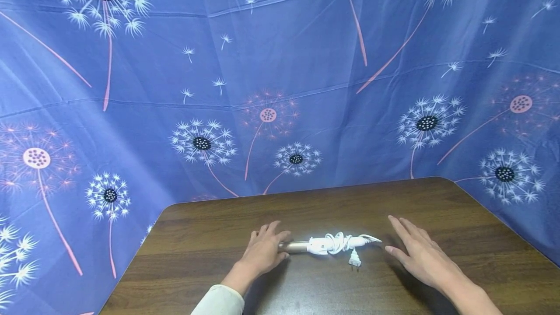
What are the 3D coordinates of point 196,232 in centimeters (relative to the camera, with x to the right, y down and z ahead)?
(-24.7, 25.9, 63.6)

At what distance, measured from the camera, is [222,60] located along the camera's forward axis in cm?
42.5

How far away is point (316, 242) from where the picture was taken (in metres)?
0.51

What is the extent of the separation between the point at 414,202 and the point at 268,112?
20.86 inches

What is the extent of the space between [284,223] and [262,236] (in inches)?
6.53

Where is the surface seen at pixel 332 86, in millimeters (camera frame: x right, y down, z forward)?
(133, -183, 469)

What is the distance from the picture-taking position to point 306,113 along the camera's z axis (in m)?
0.51

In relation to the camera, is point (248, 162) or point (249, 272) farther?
point (248, 162)

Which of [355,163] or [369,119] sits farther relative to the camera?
[355,163]

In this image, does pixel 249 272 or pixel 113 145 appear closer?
pixel 249 272

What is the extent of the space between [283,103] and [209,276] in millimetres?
509

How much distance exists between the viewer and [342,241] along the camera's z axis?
49.6cm

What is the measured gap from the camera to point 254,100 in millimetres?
484

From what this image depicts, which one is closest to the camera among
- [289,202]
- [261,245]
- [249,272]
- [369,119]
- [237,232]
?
[249,272]

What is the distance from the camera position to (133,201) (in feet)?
2.02

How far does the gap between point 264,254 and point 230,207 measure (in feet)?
1.07

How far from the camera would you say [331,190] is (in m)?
0.72

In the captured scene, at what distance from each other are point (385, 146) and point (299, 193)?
1.078ft

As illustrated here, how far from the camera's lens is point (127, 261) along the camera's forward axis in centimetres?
55.9

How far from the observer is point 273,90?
0.47 m

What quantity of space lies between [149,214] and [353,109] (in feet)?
2.38

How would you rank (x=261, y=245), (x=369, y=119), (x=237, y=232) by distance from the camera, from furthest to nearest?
1. (x=237, y=232)
2. (x=369, y=119)
3. (x=261, y=245)

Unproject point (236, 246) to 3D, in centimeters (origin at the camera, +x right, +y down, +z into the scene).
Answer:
(-10.9, 27.8, 57.5)
